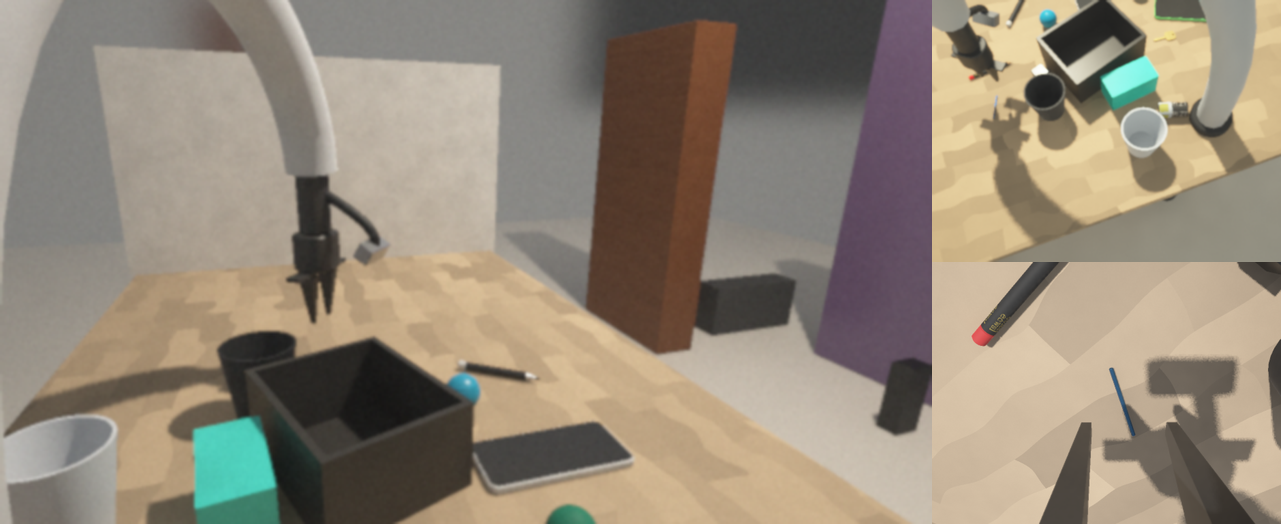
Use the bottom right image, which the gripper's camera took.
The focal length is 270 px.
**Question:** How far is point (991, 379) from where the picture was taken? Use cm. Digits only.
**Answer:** 17.7

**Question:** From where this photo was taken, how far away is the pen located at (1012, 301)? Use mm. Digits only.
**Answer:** 143

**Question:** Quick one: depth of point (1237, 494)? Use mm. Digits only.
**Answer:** 235

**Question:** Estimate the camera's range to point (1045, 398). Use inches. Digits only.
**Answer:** 7.3

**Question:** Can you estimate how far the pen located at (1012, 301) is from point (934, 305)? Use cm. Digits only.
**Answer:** 4.9

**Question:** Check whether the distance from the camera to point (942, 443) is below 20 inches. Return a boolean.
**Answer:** true

